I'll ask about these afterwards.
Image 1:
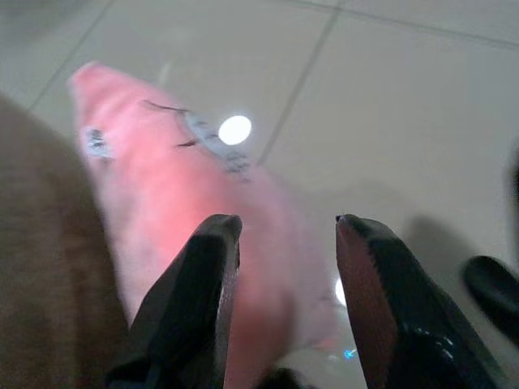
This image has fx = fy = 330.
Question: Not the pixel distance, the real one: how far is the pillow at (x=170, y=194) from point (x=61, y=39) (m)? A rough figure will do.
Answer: 0.83 m.

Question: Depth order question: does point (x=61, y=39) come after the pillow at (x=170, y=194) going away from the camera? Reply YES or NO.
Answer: YES.

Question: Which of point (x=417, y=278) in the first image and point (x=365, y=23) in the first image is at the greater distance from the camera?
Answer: Point (x=365, y=23) in the first image.

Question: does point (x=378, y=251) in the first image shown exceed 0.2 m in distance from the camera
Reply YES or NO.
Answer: NO.

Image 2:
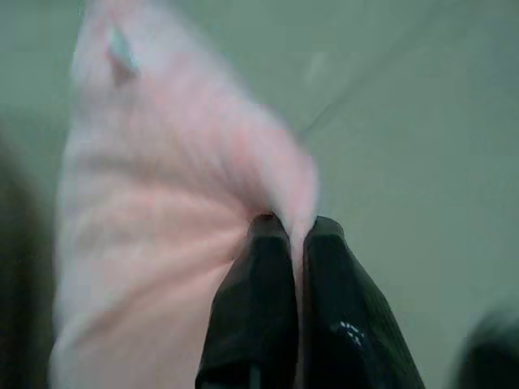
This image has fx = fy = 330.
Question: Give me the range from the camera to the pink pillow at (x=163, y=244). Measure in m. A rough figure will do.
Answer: 0.12 m.

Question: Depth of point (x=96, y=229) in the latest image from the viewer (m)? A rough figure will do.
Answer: 0.12 m.

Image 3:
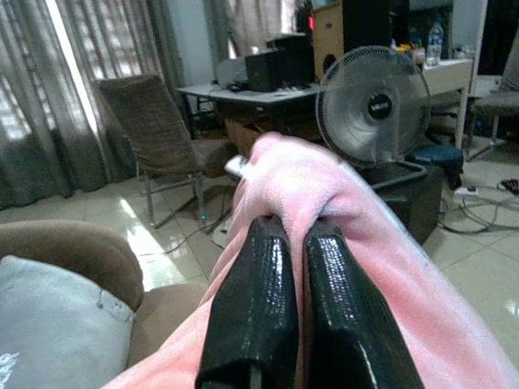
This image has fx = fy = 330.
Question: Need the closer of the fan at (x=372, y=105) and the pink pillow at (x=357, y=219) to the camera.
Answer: The pink pillow.

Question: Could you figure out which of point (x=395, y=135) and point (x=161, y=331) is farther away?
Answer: Point (x=395, y=135).

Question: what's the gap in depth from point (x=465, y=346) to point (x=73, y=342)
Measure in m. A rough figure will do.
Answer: 0.42 m.

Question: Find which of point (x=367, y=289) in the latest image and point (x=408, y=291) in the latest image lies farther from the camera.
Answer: Point (x=408, y=291) in the latest image.

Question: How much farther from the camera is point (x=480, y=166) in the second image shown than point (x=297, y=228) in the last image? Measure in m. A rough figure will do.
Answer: 0.74 m.

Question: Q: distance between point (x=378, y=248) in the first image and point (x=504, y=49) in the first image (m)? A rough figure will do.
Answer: 0.67 m.

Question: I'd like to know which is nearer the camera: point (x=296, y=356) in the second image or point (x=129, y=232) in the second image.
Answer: Point (x=296, y=356) in the second image.

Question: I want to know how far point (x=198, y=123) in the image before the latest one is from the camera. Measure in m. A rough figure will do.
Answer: 0.11 m.

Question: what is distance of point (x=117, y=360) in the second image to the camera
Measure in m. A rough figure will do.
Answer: 0.10 m.

